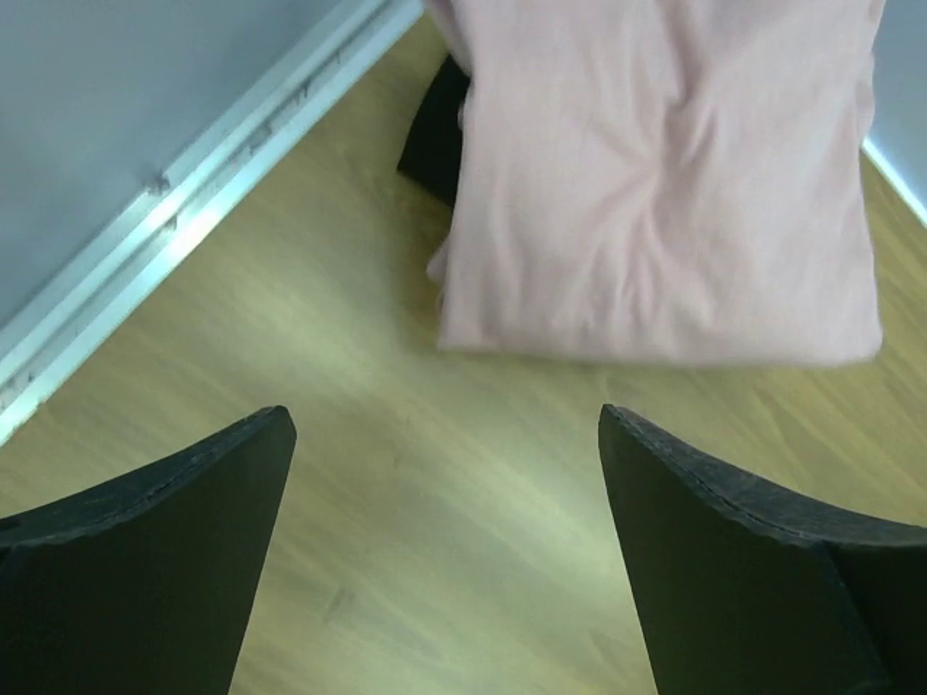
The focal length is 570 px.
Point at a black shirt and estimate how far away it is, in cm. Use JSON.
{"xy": [435, 131], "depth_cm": 33.5}
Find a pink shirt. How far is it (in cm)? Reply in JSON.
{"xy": [667, 174], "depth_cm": 26.5}
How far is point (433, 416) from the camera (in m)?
0.360
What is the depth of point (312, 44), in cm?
34.6
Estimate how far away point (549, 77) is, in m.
0.247
